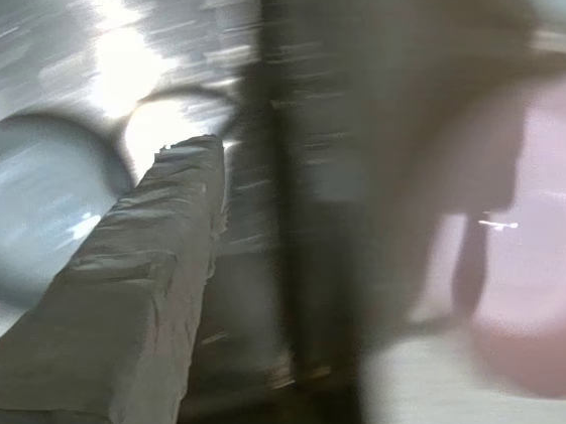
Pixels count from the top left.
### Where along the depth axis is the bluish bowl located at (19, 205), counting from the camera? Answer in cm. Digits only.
45.2

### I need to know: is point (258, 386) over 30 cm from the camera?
Yes

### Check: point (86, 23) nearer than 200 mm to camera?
No

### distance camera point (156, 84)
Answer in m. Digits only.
0.450

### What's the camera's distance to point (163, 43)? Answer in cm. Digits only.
44.7

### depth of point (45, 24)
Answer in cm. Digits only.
44.0

